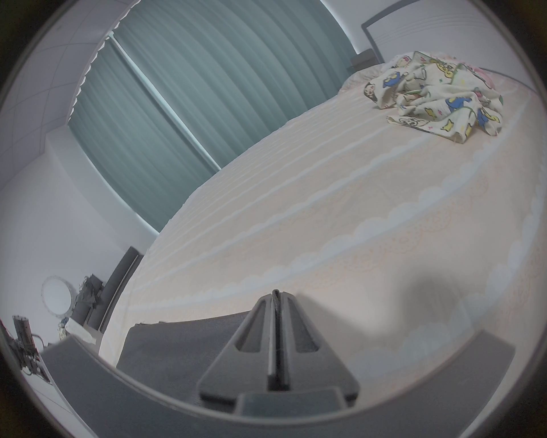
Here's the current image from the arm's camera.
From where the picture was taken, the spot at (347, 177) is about 15.7 centimetres away.
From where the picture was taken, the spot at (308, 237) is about 13.2 centimetres away.
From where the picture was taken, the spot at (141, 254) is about 163.1 centimetres away.
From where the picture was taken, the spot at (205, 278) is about 18.2 centimetres away.
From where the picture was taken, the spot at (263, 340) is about 5.0 centimetres away.
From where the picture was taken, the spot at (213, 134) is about 126.8 centimetres away.
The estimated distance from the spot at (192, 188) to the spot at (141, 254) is 124.7 centimetres.
